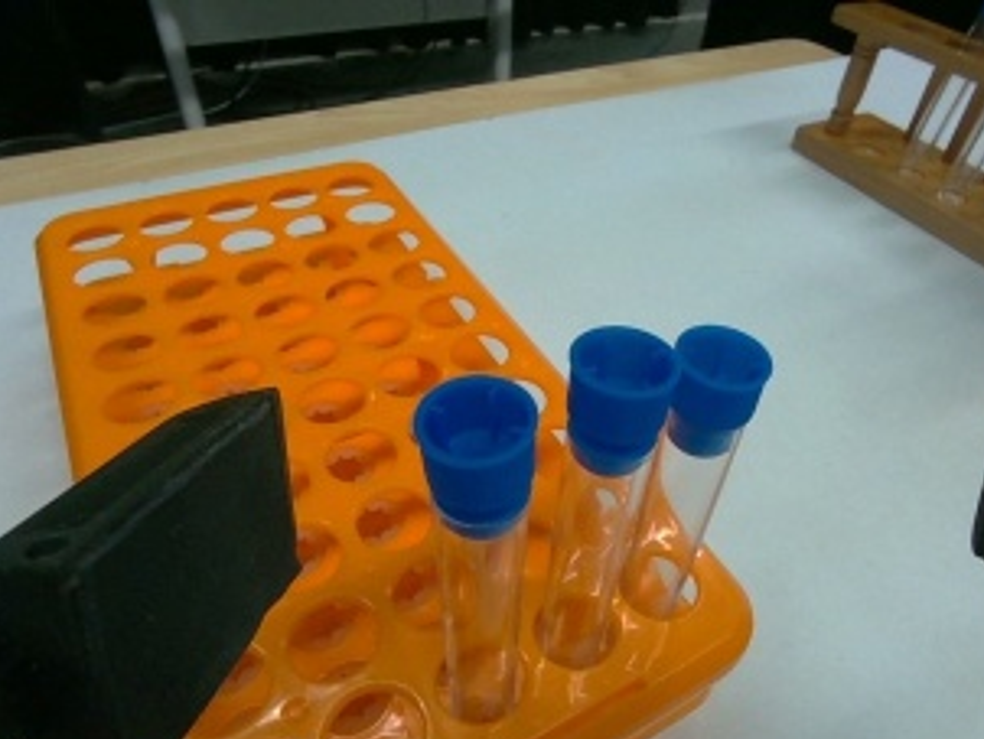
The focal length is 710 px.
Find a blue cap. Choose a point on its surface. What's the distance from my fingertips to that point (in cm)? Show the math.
Where the fingertips would meet: at (627, 438), depth ≈ 11.4 cm
Blue cap: at (477, 415), depth ≈ 9.6 cm
Ahead = object depth - fingertip depth = 9.6 - 11.4 = -1.8 cm
Right of the fingertips ≈ -2.2 cm
Down from the fingertips ≈ -0.4 cm
Total distance = √(ahead² + right² + down²) = √((-1.8)² + (-2.2)² + (-0.4)²) = 2.9 cm
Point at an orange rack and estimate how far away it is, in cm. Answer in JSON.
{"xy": [281, 281], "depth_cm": 23.6}
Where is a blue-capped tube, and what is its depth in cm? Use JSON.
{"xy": [721, 356], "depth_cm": 12.1}
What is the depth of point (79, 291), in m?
0.220
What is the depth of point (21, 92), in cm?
142.9
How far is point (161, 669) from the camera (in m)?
0.064
